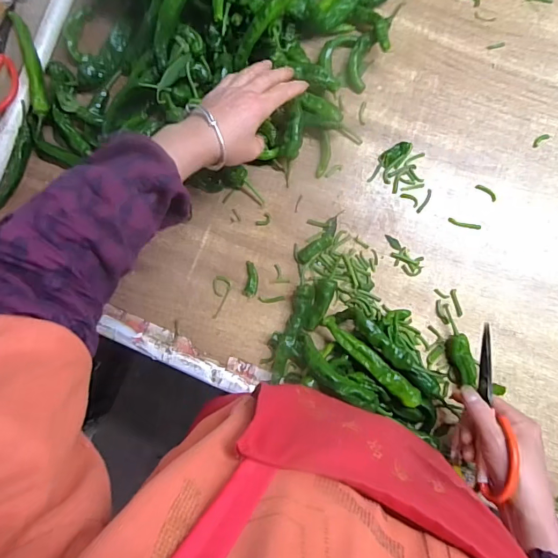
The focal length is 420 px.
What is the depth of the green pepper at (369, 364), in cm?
50.8
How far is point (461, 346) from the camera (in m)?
0.52
